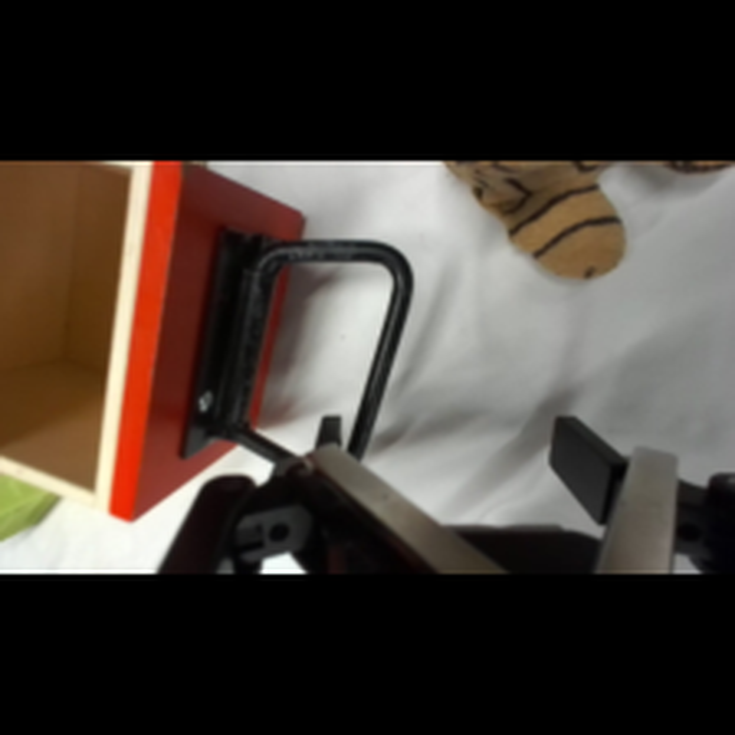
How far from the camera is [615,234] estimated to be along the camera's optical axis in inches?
5.45

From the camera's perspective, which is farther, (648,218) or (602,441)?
(648,218)

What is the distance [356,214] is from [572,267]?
95mm

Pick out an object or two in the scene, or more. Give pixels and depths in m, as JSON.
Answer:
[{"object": "striped brown toy", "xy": [549, 214], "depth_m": 0.142}, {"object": "black loop handle", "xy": [359, 303], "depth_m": 0.190}]

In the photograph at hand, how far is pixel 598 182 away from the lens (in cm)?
15.7

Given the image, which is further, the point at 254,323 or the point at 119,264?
the point at 119,264

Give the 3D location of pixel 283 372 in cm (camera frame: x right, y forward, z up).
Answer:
(-4.4, 20.5, 0.0)

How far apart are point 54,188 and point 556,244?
23.4cm

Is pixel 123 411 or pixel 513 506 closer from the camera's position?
pixel 123 411

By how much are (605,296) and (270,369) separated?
0.158 metres

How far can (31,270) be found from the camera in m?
0.193

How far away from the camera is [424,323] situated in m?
0.184

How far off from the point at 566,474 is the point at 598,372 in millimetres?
56

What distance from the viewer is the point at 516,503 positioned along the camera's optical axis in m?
0.188

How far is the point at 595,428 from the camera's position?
0.174 meters

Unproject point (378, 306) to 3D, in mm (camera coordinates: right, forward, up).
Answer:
(5, 188, 31)

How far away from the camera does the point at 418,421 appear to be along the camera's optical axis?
0.193 m

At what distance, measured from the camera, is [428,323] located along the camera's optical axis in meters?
0.184
